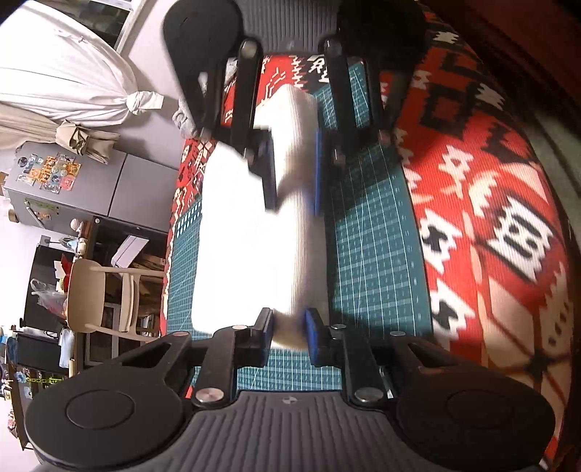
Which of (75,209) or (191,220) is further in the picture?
(75,209)

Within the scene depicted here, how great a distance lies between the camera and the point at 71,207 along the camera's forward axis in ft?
4.007

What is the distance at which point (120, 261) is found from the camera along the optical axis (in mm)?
1411

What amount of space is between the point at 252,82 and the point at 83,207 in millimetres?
1703

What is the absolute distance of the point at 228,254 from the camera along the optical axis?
0.737ft

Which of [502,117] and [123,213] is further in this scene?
[123,213]

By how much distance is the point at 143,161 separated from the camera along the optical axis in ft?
5.332

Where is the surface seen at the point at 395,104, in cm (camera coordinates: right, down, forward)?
(5.3, -7.5, 11.4)

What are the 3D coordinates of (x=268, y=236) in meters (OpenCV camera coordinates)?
(-0.015, -0.011, 0.188)

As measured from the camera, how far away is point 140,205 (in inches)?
60.57

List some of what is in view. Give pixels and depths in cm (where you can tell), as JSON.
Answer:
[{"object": "white curtain", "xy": [54, 73]}, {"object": "cream chair", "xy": [94, 290], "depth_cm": 100.4}, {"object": "green cutting mat", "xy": [370, 247], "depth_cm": 17.1}, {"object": "white cloth", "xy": [236, 236], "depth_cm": 22.0}]

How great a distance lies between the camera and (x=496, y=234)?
0.365 feet

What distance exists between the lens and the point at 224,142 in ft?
0.469

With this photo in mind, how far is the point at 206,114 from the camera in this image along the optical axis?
0.125m

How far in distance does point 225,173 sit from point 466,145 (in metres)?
0.212

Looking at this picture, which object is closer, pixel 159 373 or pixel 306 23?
pixel 159 373

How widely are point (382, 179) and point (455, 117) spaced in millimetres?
69

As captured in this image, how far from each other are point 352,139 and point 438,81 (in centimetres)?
10.0
